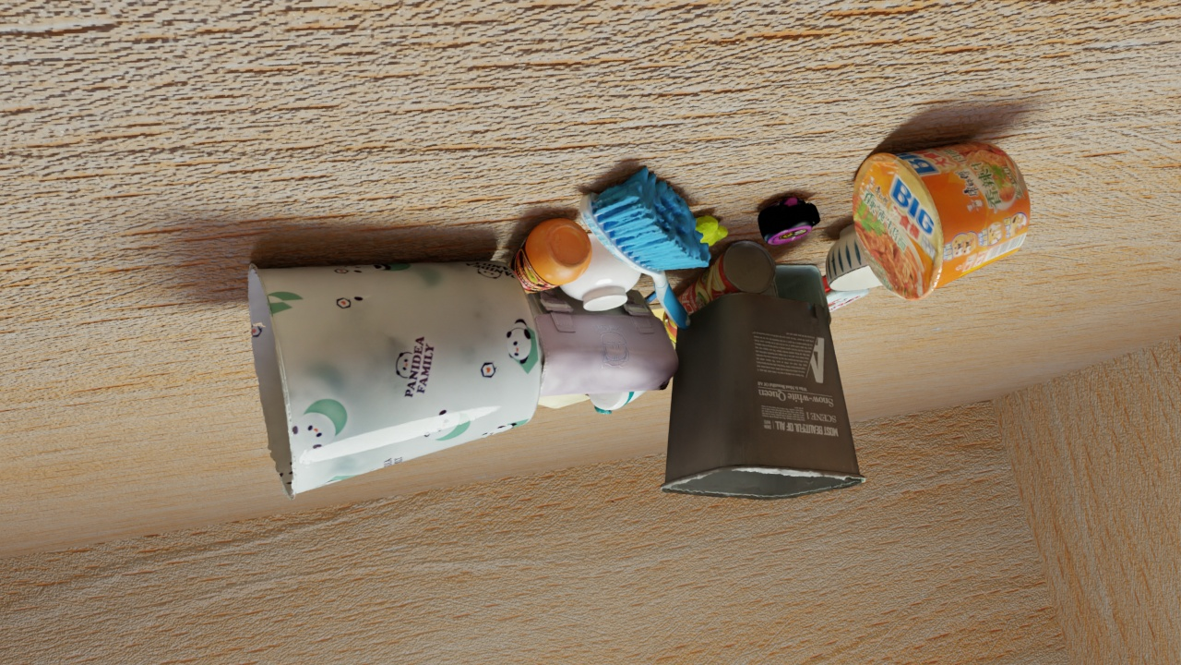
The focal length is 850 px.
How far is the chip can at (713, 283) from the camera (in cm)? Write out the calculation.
Edge pixels: (663, 320), (773, 260)
Real span parallel to the image plane: about 16.3 cm
Apparent span = sqrt((773 - 663)^2 + (320 - 260)^2) = 125 px
Distance from the camera = focal length * real span / apparent span = 850 * 16.3 / 125 = 110.8 cm
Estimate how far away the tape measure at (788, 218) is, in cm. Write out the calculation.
Edge pixels: (760, 233), (816, 207)
Real span parallel to the image plane: about 6.7 cm
Apparent span = sqrt((816 - 760)^2 + (233 - 207)^2) = 62 px
Distance from the camera = focal length * real span / apparent span = 850 * 6.7 / 62 = 91.9 cm
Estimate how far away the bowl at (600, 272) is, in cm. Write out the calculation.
Edge pixels: (588, 234), (640, 276)
Real span parallel to the image plane: about 7.5 cm
Apparent span = sqrt((640 - 588)^2 + (276 - 234)^2) = 67 px
Distance from the camera = focal length * real span / apparent span = 850 * 7.5 / 67 = 95.1 cm
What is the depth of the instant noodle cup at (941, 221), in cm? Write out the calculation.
Edge pixels: (853, 221), (1029, 221)
Real span parallel to the image plane: about 17.5 cm
Apparent span = 1029 - 853 = 176 px
Distance from the camera = focal length * real span / apparent span = 850 * 17.5 / 176 = 84.5 cm
